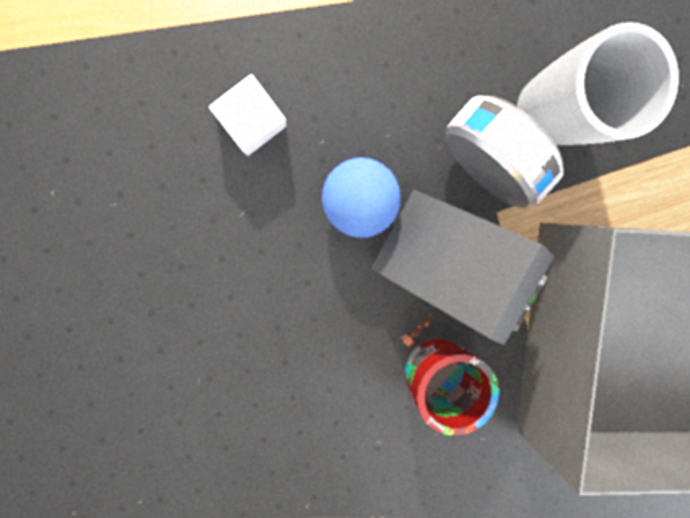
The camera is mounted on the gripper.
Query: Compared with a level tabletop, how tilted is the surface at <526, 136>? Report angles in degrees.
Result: 8 degrees.
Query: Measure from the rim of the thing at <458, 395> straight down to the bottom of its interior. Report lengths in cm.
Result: 6 cm.
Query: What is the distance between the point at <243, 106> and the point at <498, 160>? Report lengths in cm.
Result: 18 cm.
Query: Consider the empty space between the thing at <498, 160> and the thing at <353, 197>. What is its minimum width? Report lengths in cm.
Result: 5 cm.
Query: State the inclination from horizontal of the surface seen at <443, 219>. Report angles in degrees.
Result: 48 degrees.
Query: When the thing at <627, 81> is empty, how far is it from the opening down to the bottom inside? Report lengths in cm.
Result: 10 cm.
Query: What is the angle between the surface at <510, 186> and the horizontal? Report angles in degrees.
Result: 89 degrees.
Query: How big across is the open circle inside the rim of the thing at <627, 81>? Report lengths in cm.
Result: 6 cm.
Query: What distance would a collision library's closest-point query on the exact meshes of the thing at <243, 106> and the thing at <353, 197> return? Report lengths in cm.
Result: 5 cm.
